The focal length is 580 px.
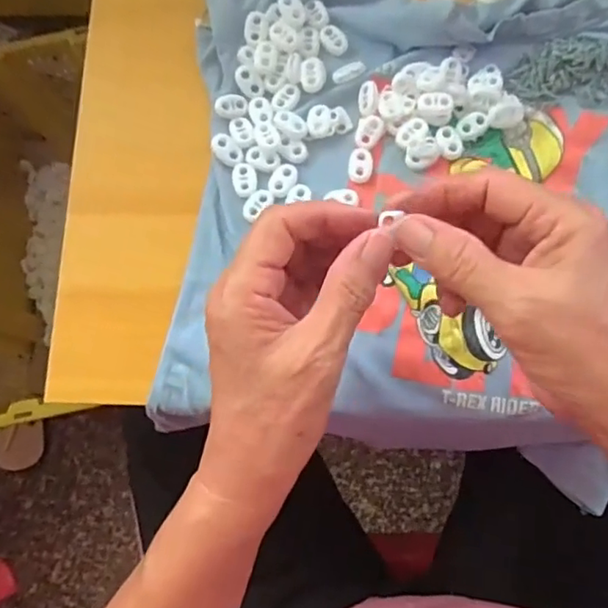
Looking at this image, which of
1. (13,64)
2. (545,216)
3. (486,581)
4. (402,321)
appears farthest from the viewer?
(13,64)

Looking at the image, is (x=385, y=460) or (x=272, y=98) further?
(x=385, y=460)

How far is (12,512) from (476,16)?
2.890 feet

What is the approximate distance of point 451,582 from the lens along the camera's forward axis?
0.468 metres

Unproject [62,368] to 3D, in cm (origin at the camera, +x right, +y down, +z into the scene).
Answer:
(-14.9, 4.0, 36.9)

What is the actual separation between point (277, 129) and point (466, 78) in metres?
0.128

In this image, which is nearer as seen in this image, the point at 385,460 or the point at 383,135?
the point at 383,135

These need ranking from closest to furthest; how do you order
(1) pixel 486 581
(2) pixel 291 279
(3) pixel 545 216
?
(3) pixel 545 216 → (2) pixel 291 279 → (1) pixel 486 581

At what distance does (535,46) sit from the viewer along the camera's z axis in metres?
0.371

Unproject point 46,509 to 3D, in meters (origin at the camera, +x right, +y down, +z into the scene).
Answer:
(-0.372, 0.298, 0.865)

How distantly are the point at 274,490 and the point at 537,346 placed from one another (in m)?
0.124

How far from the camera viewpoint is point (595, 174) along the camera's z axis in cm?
35.2

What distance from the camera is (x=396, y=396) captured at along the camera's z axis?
338 millimetres

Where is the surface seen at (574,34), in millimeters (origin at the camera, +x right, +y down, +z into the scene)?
(179, -178, 368)

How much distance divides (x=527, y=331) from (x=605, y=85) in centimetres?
23.8

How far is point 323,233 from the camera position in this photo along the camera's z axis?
0.253m

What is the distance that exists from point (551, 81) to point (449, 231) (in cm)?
19.3

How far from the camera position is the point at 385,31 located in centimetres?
37.8

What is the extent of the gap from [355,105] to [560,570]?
0.381 metres

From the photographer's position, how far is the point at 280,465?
0.795 ft

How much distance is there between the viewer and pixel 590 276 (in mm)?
216

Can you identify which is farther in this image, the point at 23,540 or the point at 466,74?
the point at 23,540

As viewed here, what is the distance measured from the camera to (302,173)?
0.371 meters
